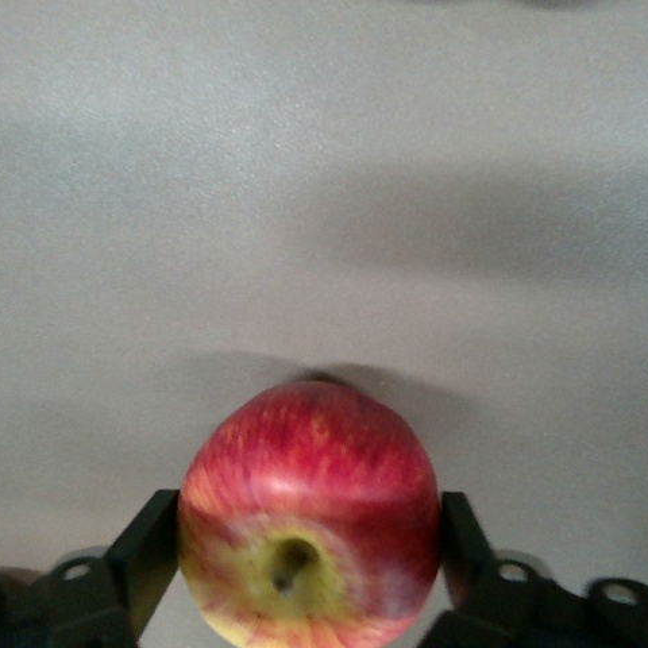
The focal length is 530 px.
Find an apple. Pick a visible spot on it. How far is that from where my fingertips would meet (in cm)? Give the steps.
Where the fingertips would meet: at (310, 527), depth ≈ 16.4 cm
Apple: at (309, 509), depth ≈ 12.2 cm
Ahead = object depth - fingertip depth = 12.2 - 16.4 = -4.2 cm
Right of the fingertips ≈ 0.3 cm
Down from the fingertips ≈ -2.0 cm
Total distance = √(ahead² + right² + down²) = √((-4.2)² + 0.3² + (-2.0)²) = 4.7 cm
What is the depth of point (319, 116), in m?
0.157
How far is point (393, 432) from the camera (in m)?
0.139
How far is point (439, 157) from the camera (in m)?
0.157
